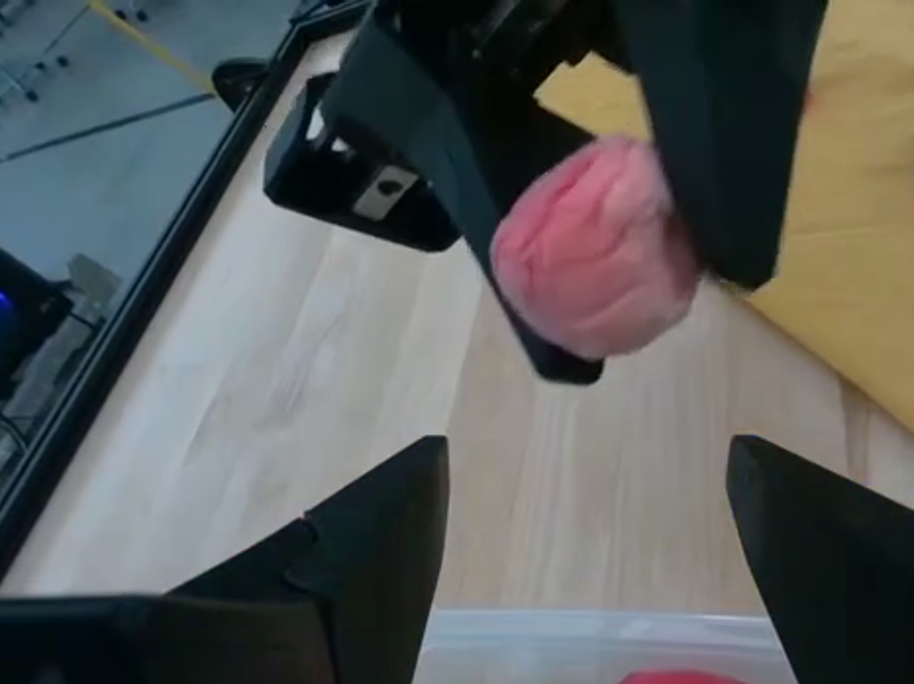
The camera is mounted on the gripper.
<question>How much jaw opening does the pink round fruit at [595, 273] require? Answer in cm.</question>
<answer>2.5</answer>
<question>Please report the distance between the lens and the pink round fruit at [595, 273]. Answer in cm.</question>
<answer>7.8</answer>
